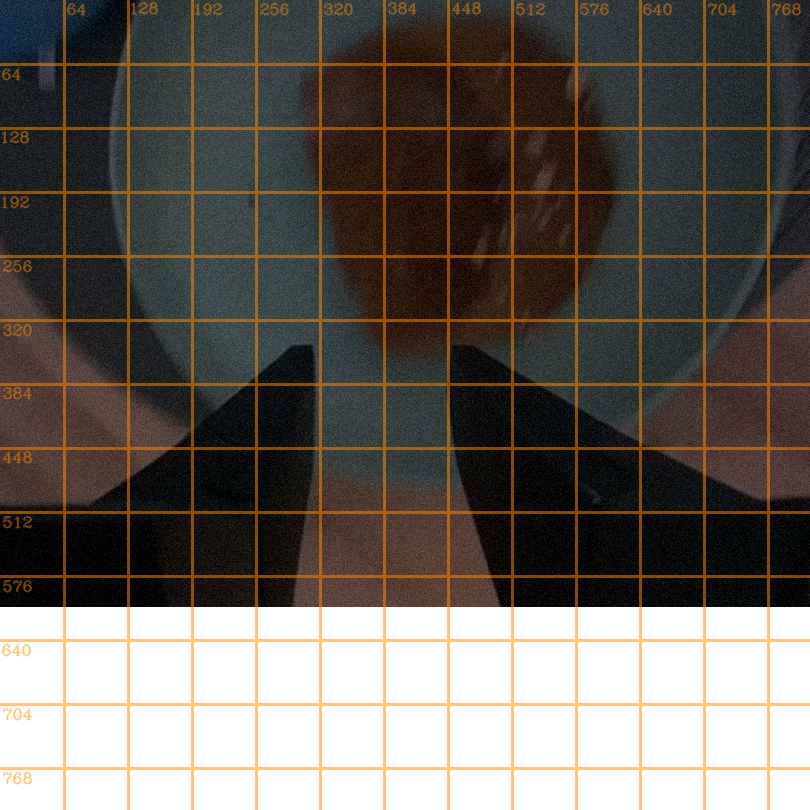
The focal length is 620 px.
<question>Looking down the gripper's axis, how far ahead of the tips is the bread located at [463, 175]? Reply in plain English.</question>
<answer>8.9 cm ahead.</answer>
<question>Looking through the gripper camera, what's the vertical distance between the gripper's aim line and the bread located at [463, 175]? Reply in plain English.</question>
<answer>Go 2.0 cm up.</answer>
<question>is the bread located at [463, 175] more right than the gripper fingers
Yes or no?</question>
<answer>yes</answer>
